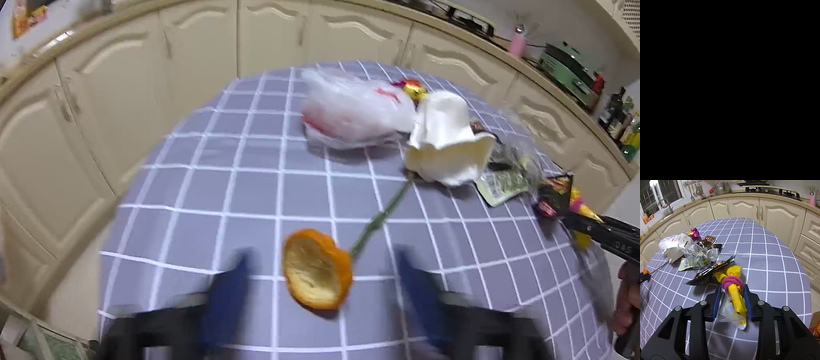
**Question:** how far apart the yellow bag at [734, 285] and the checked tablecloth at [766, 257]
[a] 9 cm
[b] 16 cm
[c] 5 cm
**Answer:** a

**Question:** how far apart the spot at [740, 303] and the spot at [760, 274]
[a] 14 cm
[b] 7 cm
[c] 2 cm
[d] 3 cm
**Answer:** b

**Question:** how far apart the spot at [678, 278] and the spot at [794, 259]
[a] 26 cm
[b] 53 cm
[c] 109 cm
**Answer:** a

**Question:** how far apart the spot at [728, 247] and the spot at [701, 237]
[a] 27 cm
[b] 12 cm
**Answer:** b

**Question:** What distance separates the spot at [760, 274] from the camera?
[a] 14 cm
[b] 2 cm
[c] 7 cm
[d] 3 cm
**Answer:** a

